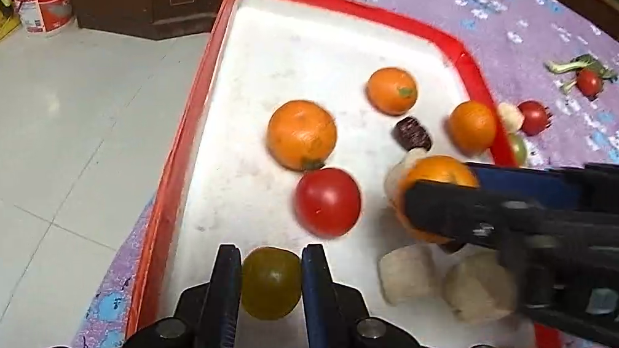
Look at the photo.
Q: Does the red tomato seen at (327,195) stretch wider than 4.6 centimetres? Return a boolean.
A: false
